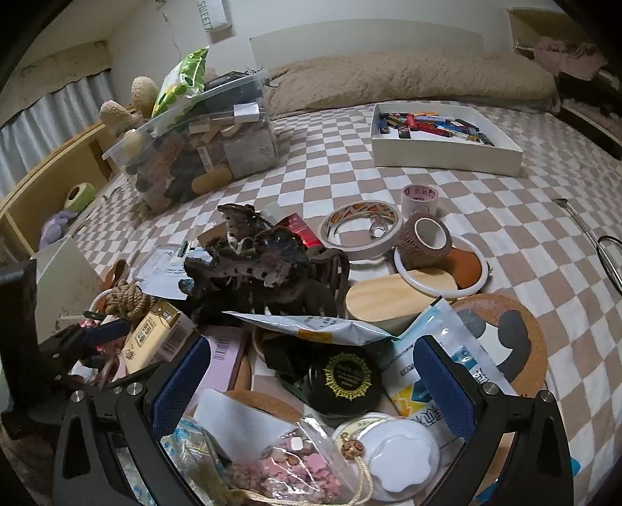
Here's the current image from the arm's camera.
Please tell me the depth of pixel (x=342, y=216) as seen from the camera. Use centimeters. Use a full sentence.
The depth of pixel (x=342, y=216) is 26.9 cm.

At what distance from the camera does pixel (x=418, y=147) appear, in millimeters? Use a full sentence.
The camera is separated from pixel (x=418, y=147) by 312 mm.

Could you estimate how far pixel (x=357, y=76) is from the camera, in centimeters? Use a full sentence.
Pixel (x=357, y=76) is at a depth of 63.1 cm.

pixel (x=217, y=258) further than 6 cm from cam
Yes

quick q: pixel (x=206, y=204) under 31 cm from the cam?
No

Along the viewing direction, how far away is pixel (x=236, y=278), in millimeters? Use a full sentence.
Pixel (x=236, y=278) appears at a camera distance of 171 mm.

